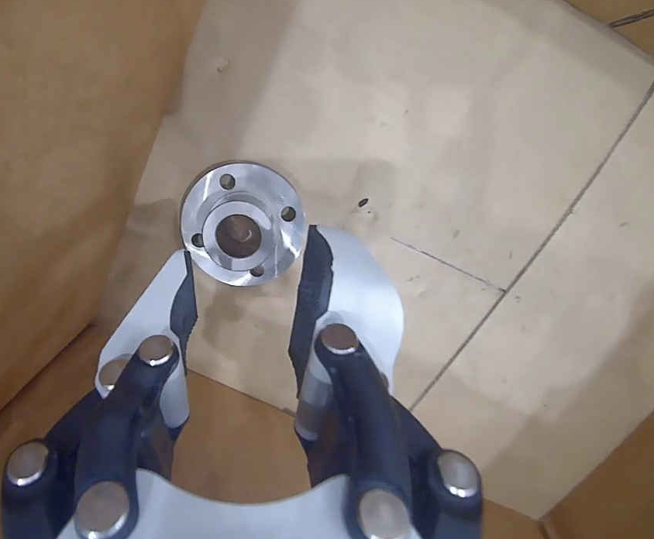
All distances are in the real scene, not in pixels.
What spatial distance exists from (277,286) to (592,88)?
0.15 metres

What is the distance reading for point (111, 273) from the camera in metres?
0.17

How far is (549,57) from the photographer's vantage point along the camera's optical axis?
0.15 meters

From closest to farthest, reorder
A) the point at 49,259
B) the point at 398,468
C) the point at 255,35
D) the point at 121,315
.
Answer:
1. the point at 398,468
2. the point at 49,259
3. the point at 255,35
4. the point at 121,315

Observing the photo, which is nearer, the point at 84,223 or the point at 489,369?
the point at 84,223

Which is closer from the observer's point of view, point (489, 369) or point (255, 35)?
point (255, 35)

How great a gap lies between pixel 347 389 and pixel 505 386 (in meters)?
0.16

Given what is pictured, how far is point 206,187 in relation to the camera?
0.15 meters

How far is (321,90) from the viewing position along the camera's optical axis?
0.15m

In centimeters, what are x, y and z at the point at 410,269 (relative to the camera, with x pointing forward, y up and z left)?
(18.1, -0.1, -3.7)

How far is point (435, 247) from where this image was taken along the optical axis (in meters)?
0.18

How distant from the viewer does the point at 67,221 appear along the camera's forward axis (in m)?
0.11

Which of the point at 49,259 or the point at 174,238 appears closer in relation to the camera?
the point at 49,259

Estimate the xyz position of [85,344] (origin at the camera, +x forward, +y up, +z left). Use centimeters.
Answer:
(16.2, -3.7, 11.7)

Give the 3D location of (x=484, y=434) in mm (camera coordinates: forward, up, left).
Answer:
(216, -89, -84)

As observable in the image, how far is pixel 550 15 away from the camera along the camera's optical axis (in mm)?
148

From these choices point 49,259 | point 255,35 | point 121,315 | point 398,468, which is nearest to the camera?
point 398,468

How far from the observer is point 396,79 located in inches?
5.99

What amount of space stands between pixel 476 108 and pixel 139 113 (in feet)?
0.44

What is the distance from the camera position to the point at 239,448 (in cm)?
17.1

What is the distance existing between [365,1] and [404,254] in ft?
0.34

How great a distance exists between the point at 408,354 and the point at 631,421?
13.2 cm

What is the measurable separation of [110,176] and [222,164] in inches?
1.86
